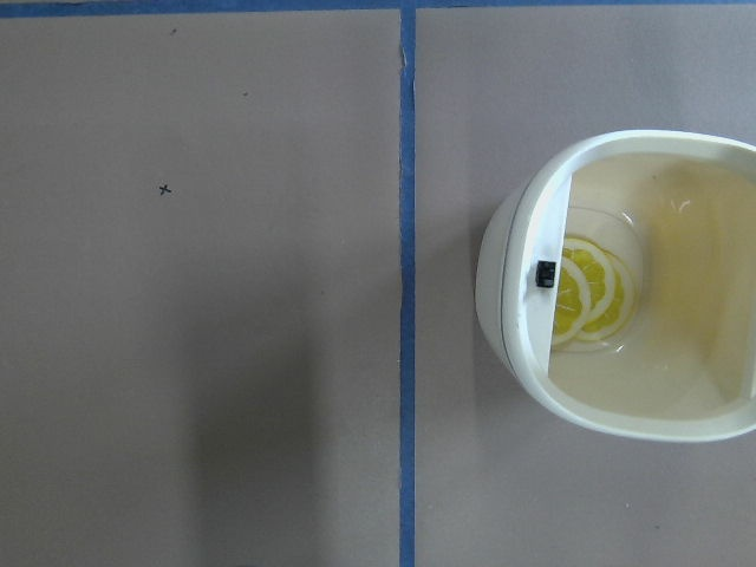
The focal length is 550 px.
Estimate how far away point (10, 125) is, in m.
0.378
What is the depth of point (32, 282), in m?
0.381
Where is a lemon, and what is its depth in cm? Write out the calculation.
Pixel: (573, 294)
Endpoints: (569, 339), (578, 266)
Size in the image = √((578 − 569)² + (339 − 266)²) = 74 px
True size ≈ 4.9 cm
Depth = focal length × true size / size in the image = 550 × 4.9 / 74 = 36.4 cm
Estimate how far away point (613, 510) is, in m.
0.375
